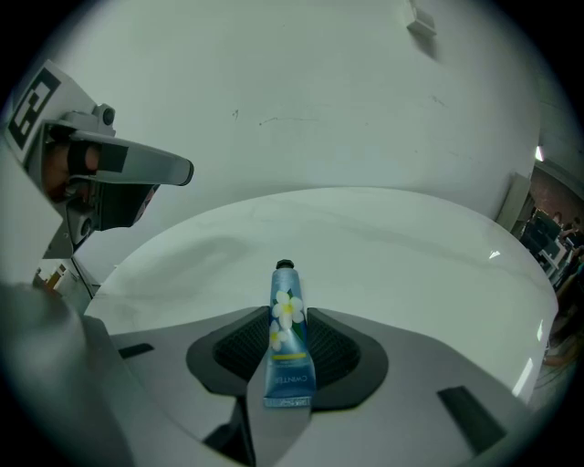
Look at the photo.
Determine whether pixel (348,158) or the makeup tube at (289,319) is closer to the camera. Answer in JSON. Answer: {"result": "makeup tube at (289,319)"}
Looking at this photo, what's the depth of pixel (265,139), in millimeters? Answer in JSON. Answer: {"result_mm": 297}
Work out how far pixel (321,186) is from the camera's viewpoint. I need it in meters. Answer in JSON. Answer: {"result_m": 0.371}
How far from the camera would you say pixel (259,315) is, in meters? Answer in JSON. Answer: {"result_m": 0.095}
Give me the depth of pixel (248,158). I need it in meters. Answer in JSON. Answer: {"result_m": 0.324}
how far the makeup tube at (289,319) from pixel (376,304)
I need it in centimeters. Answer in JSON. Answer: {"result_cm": 8.6}
